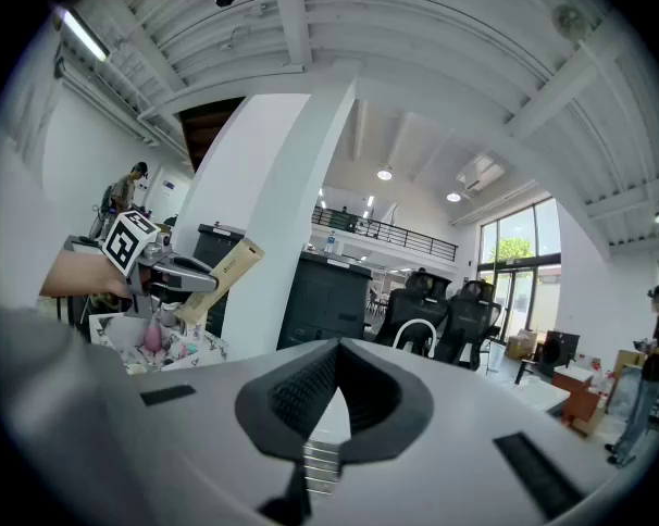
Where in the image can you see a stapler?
This image doesn't seem to have a stapler in it.
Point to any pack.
227,268
